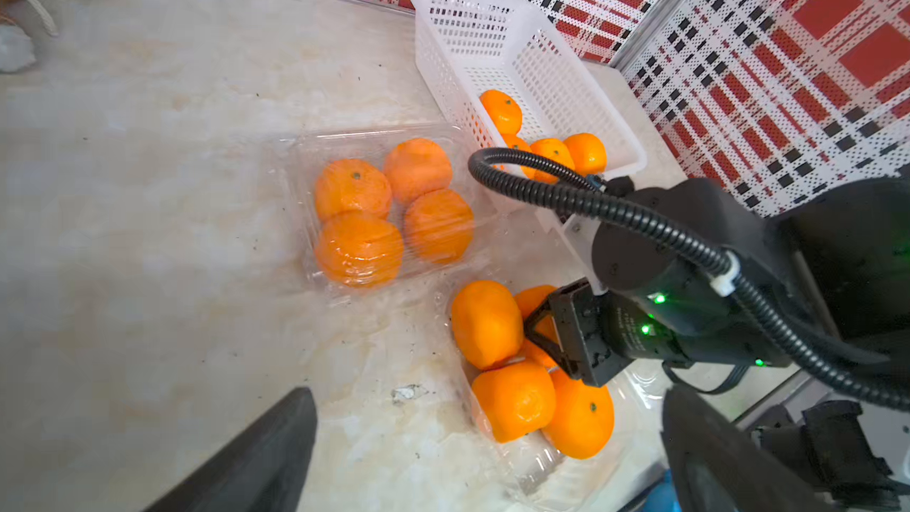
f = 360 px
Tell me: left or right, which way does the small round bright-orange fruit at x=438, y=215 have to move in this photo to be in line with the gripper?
right
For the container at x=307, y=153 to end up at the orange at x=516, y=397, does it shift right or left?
right
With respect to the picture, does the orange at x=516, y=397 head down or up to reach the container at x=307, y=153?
up
